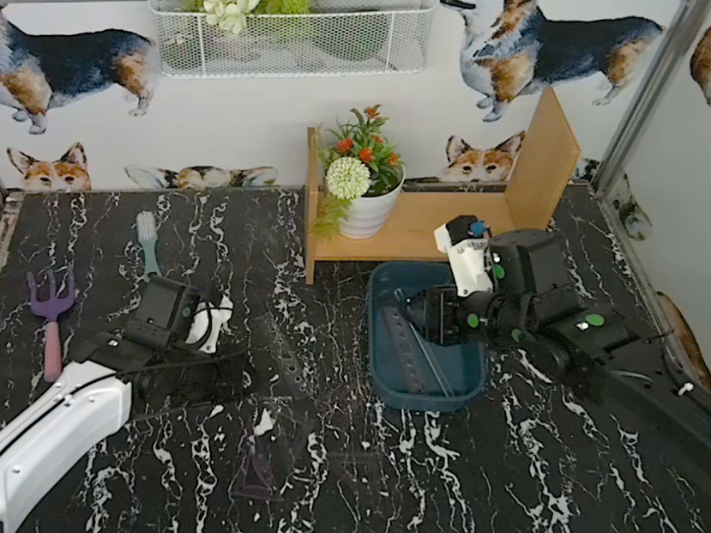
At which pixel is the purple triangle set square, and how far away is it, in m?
(255, 480), 0.885 m
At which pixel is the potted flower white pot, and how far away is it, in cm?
(363, 178), 93.4 cm
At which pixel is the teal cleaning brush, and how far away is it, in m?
(147, 221), 1.190 m
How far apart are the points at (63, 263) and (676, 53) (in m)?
1.09
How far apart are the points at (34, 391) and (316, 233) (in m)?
0.49
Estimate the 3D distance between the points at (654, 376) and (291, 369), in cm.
55.1
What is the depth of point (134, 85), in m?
1.10
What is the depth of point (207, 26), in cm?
86.5
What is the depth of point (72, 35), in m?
1.01
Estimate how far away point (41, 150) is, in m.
1.19
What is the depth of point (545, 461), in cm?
90.0
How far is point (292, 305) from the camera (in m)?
1.07
